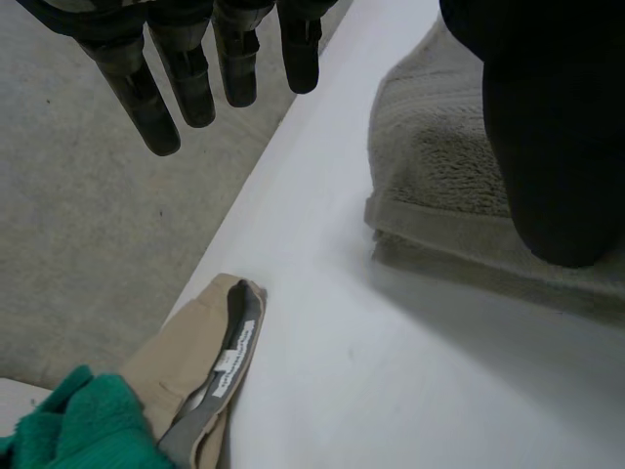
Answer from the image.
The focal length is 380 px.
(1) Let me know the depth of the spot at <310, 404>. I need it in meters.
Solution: 0.239
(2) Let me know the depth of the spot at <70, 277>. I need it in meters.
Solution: 0.636
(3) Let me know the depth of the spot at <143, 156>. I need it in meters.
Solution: 0.633
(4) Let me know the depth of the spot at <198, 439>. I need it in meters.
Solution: 0.281
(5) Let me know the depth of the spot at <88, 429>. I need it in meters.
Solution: 0.304
